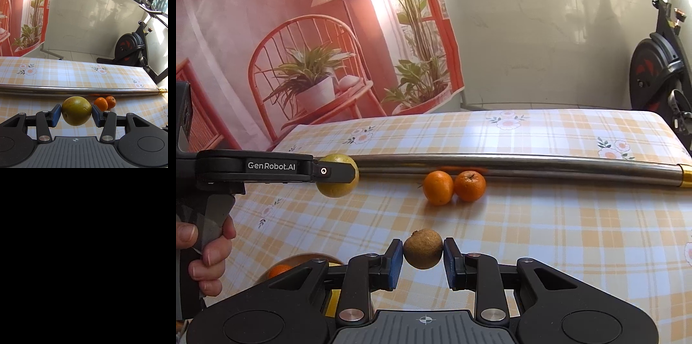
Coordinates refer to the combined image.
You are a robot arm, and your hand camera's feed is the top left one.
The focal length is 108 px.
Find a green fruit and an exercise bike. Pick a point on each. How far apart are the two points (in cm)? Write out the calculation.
Green fruit: pixel (76, 110), depth ≈ 12.9 cm
Exercise bike: pixel (132, 47), depth ≈ 105.4 cm
Gap across the image ≈ 76.5 cm
Depth gap = 105.4 - 12.9 = 92.5 cm
Total distance = √(gap across the image² + depth gap²) = √(76.5² + 92.5²) = 120.0 cm
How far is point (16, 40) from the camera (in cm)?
69.8
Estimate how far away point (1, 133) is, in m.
0.053
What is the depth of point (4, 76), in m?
0.285
